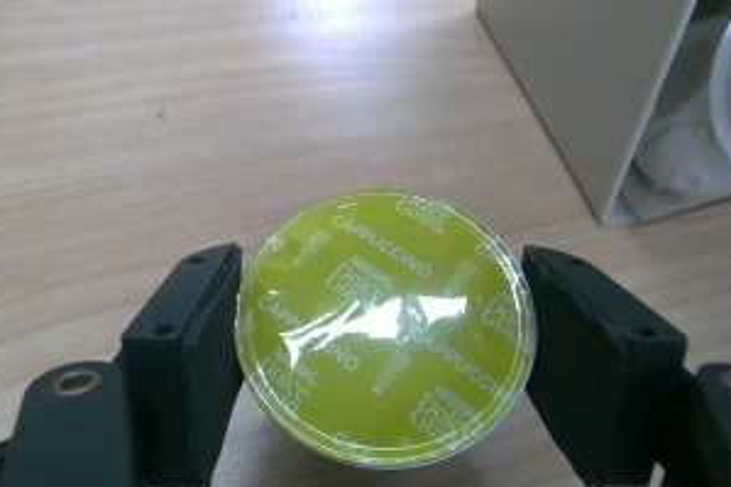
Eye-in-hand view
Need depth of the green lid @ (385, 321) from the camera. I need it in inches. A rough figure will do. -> Depth: 3 inches.
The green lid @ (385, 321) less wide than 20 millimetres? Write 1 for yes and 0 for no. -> 0
